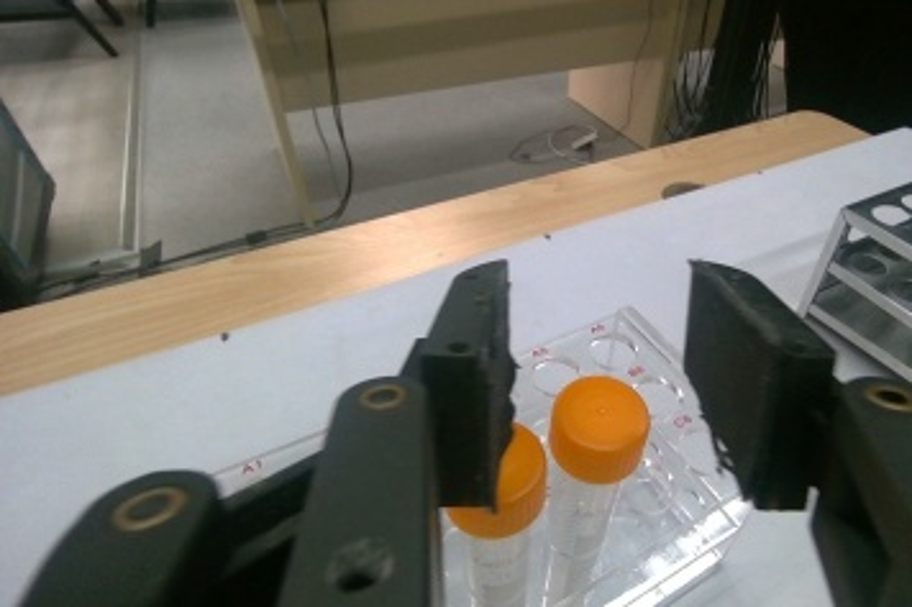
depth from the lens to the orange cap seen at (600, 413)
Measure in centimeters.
About 11.6 centimeters.
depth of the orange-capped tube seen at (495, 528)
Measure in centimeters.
About 9.8 centimeters.
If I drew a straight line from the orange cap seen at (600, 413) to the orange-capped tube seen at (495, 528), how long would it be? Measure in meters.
It comes to 0.032 meters.
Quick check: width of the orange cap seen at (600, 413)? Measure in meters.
Around 0.020 meters, I'd say.
